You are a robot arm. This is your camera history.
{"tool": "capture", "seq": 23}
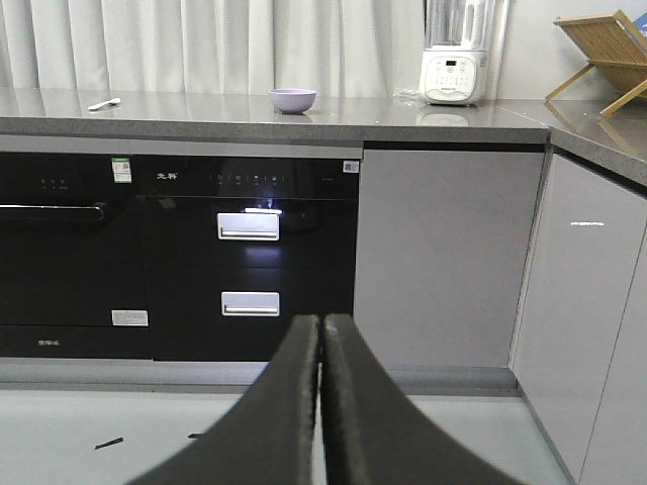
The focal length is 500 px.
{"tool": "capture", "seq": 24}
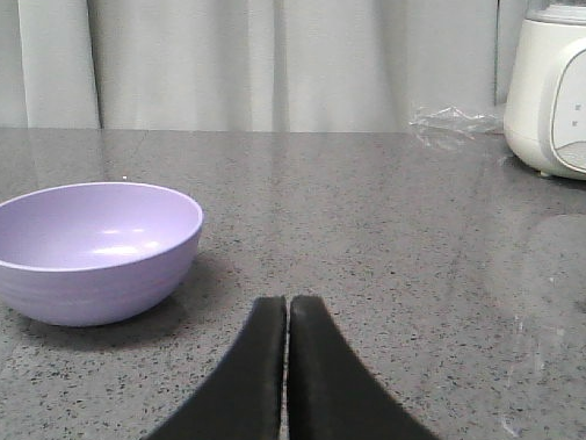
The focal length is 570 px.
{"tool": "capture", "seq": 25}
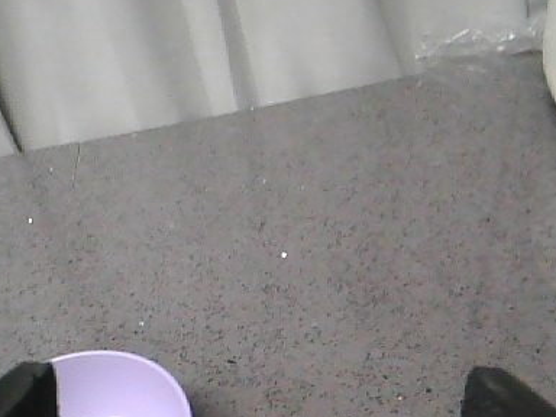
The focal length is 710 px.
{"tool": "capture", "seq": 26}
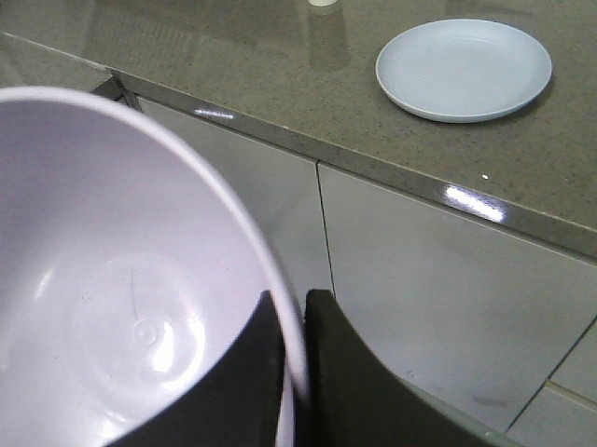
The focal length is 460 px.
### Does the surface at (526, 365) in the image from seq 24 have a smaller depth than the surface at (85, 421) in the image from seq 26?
no

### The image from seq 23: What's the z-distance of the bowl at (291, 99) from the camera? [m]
1.3 m

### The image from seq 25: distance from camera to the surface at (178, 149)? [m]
0.7 m

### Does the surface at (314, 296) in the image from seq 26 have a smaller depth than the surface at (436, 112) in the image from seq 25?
yes

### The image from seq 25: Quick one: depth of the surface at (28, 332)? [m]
0.5 m

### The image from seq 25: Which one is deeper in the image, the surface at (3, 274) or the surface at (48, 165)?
the surface at (48, 165)

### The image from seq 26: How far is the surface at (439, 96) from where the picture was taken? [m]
0.6 m

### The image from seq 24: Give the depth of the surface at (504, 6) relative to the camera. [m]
0.8 m

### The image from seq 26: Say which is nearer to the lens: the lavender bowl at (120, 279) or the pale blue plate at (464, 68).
the lavender bowl

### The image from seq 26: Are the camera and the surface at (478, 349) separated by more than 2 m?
no

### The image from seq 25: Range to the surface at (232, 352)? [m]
0.5 m

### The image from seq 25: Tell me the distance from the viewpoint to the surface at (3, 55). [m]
0.7 m

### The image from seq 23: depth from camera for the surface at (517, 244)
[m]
1.4 m

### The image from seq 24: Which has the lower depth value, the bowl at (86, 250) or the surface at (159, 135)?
the bowl at (86, 250)

